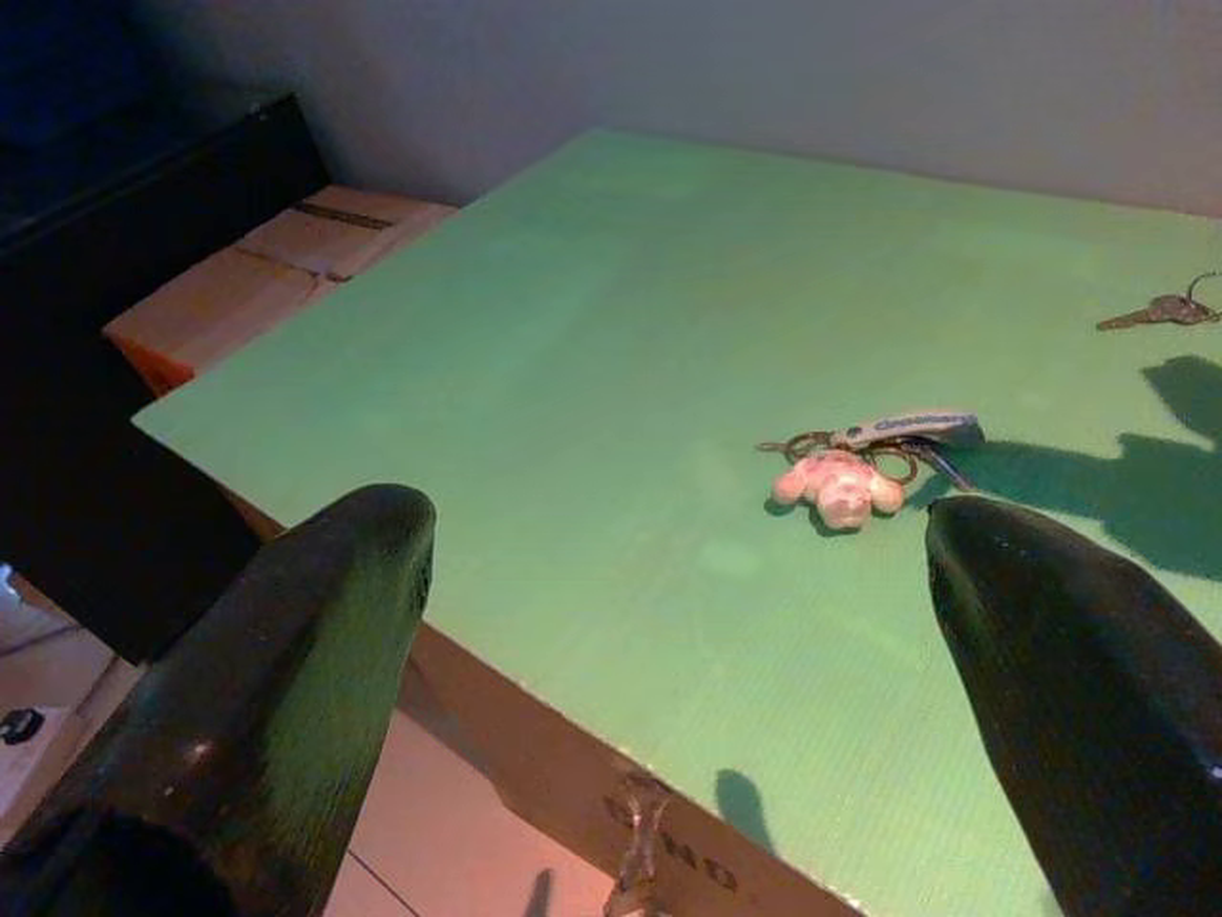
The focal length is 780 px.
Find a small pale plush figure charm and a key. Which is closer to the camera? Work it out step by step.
Small pale plush figure charm: pixel (837, 482), depth ≈ 33.3 cm
Key: pixel (1173, 306), depth ≈ 40.3 cm
Depths: 33.3 < 40.3
Closer to the camera: small pale plush figure charm
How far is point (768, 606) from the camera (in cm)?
30.8
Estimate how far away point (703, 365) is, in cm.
41.9
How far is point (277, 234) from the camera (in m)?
0.845
